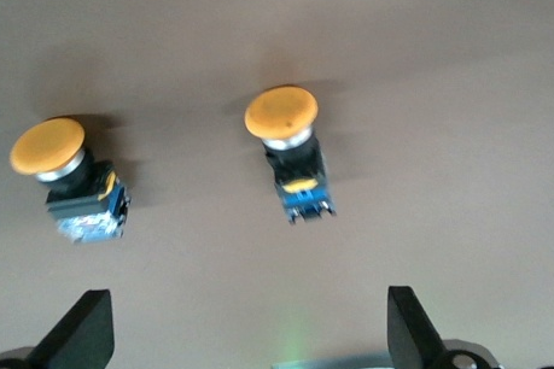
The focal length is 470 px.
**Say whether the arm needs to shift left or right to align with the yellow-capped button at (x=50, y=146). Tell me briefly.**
Left for the yellow-capped button at (x=50, y=146).

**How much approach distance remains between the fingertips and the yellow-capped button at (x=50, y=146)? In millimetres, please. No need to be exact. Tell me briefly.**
Around 91 mm to go.

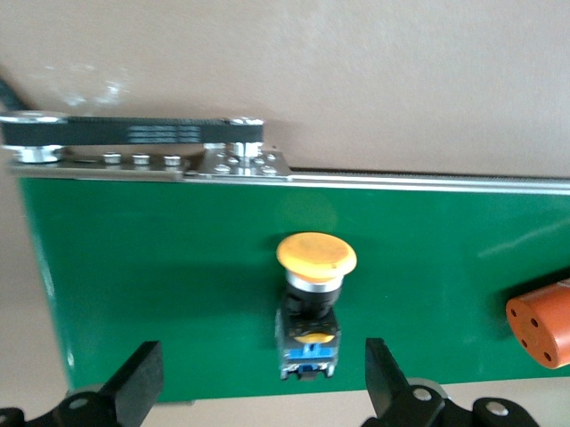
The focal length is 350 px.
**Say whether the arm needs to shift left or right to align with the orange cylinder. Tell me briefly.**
Right for the orange cylinder.

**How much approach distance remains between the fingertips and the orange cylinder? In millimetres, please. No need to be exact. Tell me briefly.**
Around 41 mm to go.

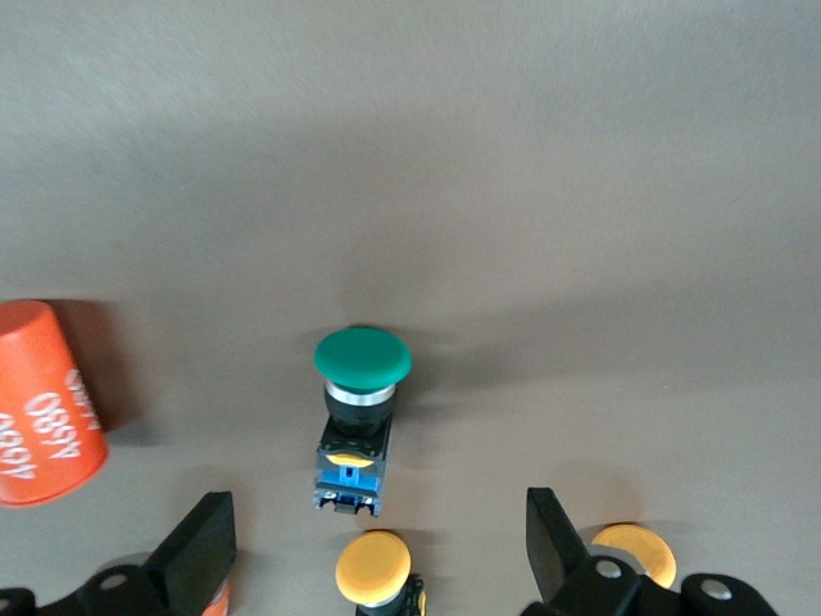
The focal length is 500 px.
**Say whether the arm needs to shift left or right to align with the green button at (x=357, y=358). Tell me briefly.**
Left for the green button at (x=357, y=358).

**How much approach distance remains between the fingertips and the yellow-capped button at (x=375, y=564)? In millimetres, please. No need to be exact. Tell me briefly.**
Around 83 mm to go.

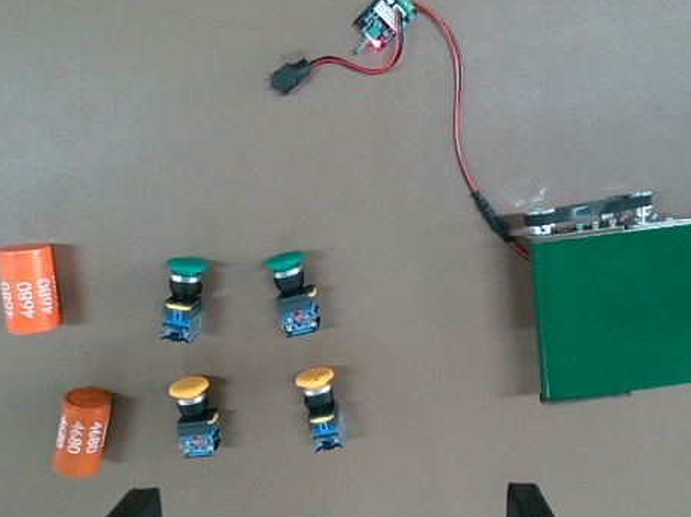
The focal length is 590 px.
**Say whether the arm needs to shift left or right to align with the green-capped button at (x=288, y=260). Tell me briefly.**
Left for the green-capped button at (x=288, y=260).

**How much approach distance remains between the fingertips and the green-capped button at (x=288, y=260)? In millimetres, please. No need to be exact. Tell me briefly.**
Around 399 mm to go.

